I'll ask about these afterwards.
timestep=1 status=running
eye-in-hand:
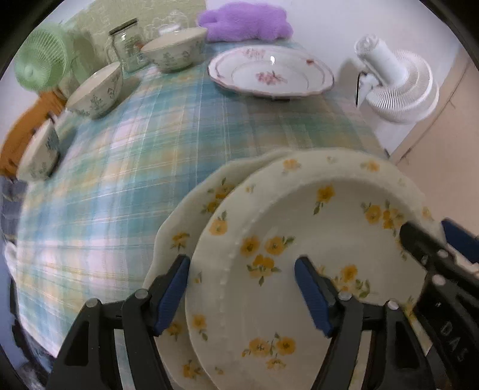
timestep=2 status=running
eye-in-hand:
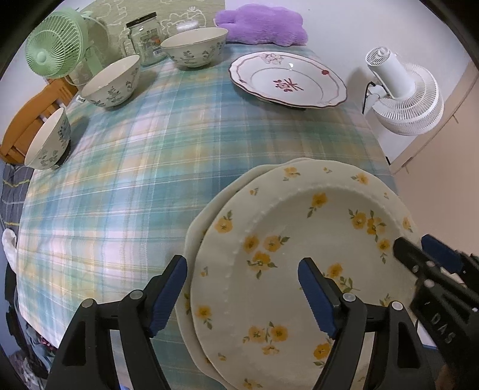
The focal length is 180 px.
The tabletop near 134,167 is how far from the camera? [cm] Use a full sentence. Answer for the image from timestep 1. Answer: Relative to the camera, the tabletop near 134,167 sits at a depth of 18.2 cm.
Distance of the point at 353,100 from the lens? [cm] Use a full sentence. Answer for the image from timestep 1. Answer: Measured from the camera, the point at 353,100 is 42.7 cm away.
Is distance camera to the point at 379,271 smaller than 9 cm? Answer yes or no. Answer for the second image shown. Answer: No
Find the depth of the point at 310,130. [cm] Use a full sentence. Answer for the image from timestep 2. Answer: Relative to the camera, the point at 310,130 sits at a depth of 20.6 cm.
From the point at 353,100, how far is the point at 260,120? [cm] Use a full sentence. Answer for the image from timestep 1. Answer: The vector from the point at 353,100 to the point at 260,120 has a length of 47.3 cm.
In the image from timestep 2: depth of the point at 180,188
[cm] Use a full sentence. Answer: The point at 180,188 lies at roughly 18.2 cm from the camera.
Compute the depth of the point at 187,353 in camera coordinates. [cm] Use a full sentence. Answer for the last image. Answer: The estimated depth of the point at 187,353 from the camera is 12.7 cm.
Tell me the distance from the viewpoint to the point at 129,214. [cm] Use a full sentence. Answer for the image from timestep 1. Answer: The z-distance from the camera to the point at 129,214 is 16.2 cm.
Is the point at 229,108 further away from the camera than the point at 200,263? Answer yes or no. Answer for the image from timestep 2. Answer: Yes
